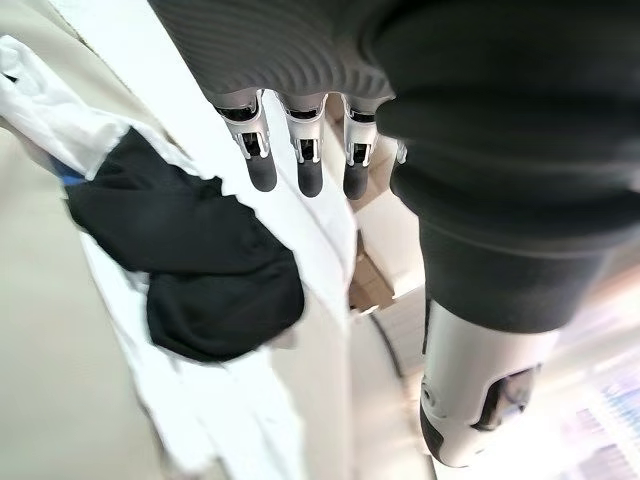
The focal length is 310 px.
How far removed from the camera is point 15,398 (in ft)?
0.705

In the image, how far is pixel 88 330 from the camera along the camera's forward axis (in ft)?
0.873

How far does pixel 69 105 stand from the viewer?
349mm

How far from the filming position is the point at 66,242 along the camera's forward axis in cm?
28.4

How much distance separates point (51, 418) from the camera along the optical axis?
0.227 m

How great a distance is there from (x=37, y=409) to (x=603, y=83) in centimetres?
33.1

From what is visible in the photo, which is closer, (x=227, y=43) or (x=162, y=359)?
(x=227, y=43)

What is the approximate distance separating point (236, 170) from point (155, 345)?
0.477m

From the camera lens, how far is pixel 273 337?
45.3 centimetres

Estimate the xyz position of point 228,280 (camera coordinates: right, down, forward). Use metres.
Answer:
(-0.130, 0.029, 0.414)

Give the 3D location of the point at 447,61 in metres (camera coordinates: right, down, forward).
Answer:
(0.019, -0.032, 0.050)

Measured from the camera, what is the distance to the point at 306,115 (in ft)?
0.473

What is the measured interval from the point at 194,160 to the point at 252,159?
0.475m

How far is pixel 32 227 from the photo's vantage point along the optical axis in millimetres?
269

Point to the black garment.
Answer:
(190, 262)

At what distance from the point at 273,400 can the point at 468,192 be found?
400 millimetres

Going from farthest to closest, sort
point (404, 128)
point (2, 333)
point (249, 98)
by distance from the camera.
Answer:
point (2, 333), point (249, 98), point (404, 128)

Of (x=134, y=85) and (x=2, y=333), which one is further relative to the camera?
(x=134, y=85)
